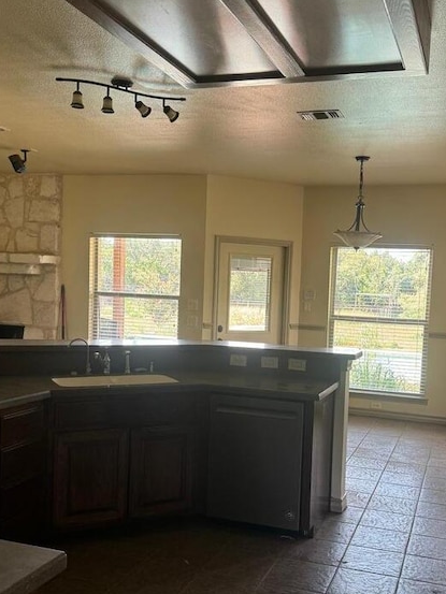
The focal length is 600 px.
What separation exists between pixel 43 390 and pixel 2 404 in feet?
1.16

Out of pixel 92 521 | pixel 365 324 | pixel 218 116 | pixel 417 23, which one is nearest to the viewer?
pixel 417 23

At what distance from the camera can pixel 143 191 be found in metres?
6.96

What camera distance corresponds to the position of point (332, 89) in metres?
3.66

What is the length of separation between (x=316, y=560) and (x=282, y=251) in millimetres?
4433

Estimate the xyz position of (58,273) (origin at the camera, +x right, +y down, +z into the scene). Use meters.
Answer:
(-1.92, -0.27, 7.26)

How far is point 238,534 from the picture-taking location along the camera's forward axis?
3.62m

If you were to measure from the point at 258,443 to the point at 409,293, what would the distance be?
3.96 meters

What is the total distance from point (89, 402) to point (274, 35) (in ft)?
7.14

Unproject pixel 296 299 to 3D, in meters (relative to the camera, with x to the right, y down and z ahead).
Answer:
(0.89, 0.03, 7.26)

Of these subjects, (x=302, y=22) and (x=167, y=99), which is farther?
(x=167, y=99)

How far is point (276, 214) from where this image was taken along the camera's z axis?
7.10 metres

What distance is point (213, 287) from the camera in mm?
6727

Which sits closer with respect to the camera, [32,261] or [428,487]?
[428,487]

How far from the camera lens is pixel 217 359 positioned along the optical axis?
170 inches

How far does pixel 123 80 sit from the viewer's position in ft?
12.3

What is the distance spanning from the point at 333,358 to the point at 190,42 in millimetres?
2211

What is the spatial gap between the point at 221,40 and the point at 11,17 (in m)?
1.11

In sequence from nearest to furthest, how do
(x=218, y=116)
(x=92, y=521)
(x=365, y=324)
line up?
(x=92, y=521) < (x=218, y=116) < (x=365, y=324)

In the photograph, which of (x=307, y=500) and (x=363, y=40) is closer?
(x=363, y=40)

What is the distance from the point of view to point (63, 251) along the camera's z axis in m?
7.26

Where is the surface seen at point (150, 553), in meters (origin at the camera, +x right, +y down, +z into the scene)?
(-0.41, 1.45, 3.35)

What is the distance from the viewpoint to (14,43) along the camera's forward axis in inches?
129
